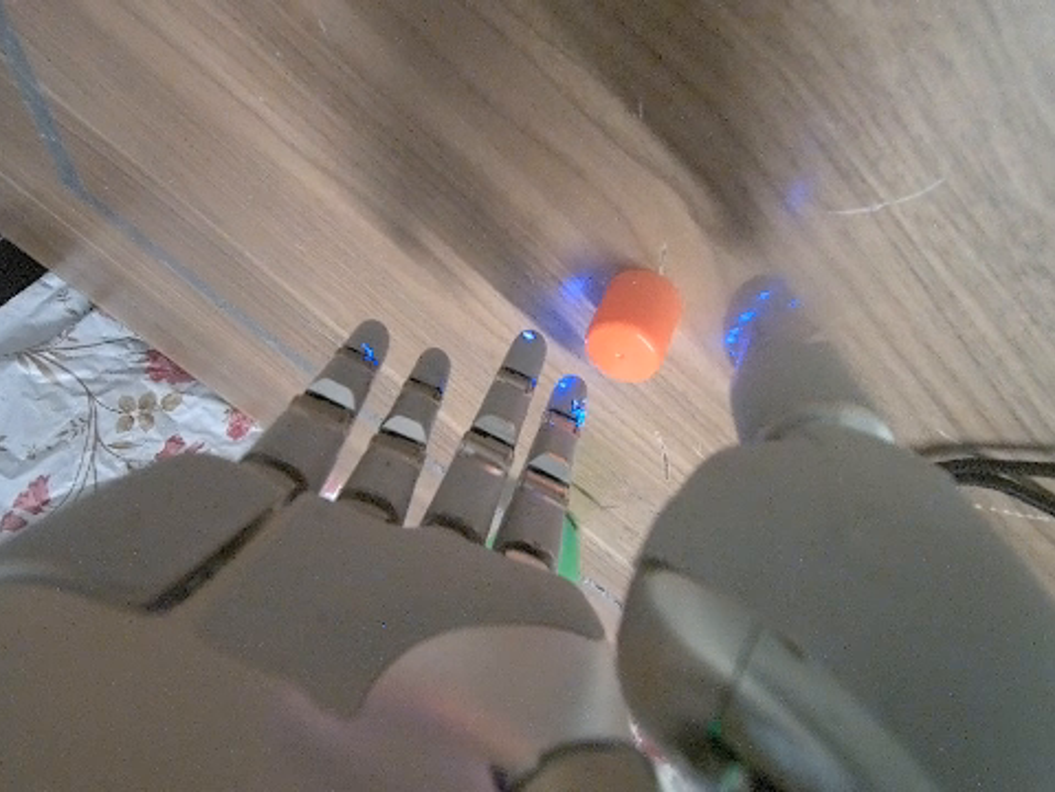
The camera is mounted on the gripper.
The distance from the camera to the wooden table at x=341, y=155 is 7.5 in.
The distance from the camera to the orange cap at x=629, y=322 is 5.9 in.
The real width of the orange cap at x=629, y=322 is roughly 1.0 in.
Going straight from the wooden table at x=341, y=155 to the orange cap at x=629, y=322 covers 5.0 in.
